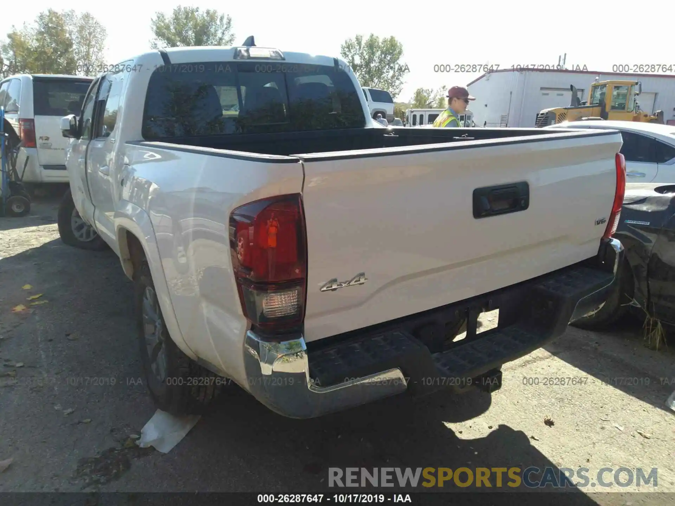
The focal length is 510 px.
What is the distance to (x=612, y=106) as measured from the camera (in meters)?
18.1

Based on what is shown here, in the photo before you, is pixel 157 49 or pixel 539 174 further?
pixel 157 49

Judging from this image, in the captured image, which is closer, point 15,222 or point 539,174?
point 539,174

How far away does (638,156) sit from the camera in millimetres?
6871

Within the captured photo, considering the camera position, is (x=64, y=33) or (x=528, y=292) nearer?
(x=528, y=292)

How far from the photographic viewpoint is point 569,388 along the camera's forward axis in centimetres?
349

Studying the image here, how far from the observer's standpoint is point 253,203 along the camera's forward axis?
1840 mm

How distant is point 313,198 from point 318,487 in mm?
1557

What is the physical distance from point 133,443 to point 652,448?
292cm

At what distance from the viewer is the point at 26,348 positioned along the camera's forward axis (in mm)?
3982

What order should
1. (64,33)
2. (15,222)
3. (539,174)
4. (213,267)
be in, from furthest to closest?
(64,33)
(15,222)
(539,174)
(213,267)

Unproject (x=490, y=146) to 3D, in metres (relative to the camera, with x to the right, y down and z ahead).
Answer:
(0.69, -0.48, 2.30)

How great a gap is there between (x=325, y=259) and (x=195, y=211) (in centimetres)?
62

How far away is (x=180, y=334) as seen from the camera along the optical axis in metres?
2.48

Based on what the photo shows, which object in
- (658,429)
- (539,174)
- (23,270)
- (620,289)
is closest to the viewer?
(539,174)

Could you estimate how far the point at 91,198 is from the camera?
448cm

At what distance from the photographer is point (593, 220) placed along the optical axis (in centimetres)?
289

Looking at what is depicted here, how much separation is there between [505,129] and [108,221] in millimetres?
3019

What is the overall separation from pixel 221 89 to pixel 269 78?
0.42 m

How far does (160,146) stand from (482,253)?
174 cm

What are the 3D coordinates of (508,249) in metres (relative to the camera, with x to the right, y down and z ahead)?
(0.85, -0.02, 2.53)

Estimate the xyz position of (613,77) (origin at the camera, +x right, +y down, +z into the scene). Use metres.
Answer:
(15.52, -9.87, 28.66)

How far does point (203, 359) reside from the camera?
2.45 metres
